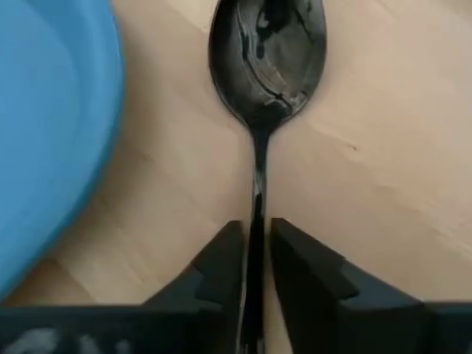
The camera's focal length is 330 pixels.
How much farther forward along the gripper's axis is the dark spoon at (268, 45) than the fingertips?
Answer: 0.7 cm
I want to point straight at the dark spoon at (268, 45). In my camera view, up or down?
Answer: up
